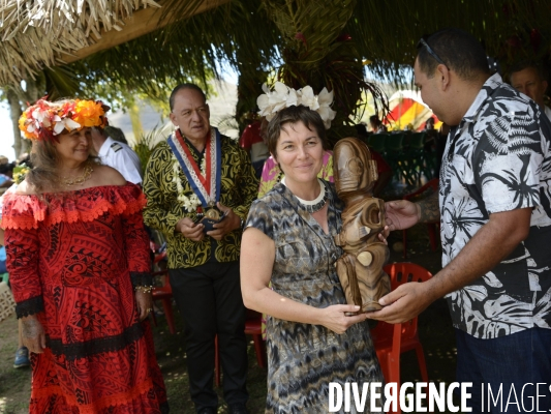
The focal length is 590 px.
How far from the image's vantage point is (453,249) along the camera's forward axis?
7.00 ft

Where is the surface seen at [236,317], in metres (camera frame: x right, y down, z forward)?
(-0.25, 0.69, 3.68)

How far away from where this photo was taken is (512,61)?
5.88 meters

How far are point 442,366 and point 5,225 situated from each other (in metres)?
2.97

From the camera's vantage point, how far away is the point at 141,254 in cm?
342

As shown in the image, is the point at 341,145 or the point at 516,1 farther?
the point at 516,1

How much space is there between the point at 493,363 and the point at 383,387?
0.42 meters

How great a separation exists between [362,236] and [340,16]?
2.06 meters

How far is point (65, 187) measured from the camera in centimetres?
319

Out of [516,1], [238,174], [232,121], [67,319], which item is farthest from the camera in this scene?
[232,121]

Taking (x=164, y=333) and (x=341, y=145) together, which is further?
(x=164, y=333)

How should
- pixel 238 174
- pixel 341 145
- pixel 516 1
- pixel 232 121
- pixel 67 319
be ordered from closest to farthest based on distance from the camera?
pixel 341 145, pixel 67 319, pixel 238 174, pixel 516 1, pixel 232 121

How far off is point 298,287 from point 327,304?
12 cm

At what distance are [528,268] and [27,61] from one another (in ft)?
10.8

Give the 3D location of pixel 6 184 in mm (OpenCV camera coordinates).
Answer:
(-4516, -374, 9976)

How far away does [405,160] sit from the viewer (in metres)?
9.21

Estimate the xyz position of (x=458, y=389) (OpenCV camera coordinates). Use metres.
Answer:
(0.77, 0.77, 2.47)

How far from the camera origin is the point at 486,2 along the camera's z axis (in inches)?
220

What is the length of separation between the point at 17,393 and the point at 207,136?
2748 millimetres

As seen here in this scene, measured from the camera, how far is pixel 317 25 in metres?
3.60

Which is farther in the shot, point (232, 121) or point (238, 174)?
point (232, 121)

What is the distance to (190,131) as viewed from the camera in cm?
366

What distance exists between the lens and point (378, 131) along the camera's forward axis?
38.7ft
